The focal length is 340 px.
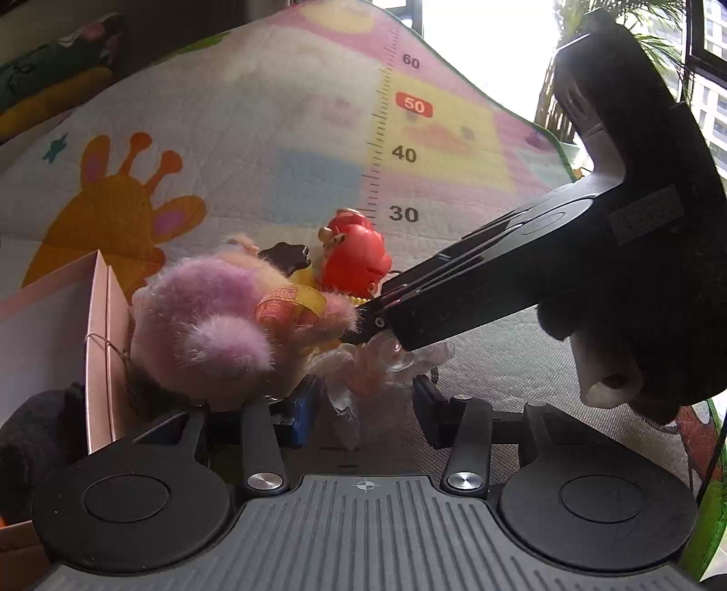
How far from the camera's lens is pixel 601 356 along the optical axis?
4.72 inches

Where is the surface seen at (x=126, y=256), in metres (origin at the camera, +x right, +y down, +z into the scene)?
(-0.241, -0.045, 0.283)

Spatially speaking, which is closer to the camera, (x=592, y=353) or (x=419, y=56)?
(x=592, y=353)

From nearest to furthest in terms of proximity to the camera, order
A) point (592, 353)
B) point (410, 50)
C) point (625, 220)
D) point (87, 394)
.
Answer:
point (625, 220) < point (87, 394) < point (592, 353) < point (410, 50)

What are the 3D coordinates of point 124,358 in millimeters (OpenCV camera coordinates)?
(-141, 34, 163)

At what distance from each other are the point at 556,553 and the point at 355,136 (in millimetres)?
408

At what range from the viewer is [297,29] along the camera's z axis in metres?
0.355

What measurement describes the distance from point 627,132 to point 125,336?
0.271m

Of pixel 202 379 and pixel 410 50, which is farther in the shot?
pixel 410 50

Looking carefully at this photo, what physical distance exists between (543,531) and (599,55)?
0.122m

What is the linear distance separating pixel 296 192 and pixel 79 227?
0.249 meters

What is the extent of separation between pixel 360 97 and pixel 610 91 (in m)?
0.379

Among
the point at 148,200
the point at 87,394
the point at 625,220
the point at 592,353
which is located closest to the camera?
the point at 625,220

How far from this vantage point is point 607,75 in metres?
0.065

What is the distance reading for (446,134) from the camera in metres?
0.413

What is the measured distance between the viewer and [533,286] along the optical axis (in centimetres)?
9.7

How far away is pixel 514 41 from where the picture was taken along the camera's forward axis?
4.829 feet

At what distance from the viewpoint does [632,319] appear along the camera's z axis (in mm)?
103

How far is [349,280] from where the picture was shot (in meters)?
0.226

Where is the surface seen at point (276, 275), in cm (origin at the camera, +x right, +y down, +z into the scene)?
(-3.7, -1.1, 14.3)

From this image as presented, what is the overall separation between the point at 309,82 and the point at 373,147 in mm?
119

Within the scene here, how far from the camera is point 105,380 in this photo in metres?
0.124
